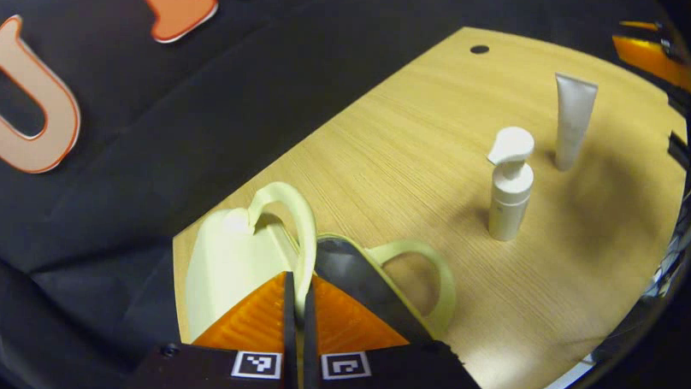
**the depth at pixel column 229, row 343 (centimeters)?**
7.4

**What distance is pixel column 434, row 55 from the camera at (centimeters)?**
63.4

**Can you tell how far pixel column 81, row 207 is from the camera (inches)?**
14.9

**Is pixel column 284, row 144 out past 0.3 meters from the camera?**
yes

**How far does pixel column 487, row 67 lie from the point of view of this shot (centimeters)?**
52.5

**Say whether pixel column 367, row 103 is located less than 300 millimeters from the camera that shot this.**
no

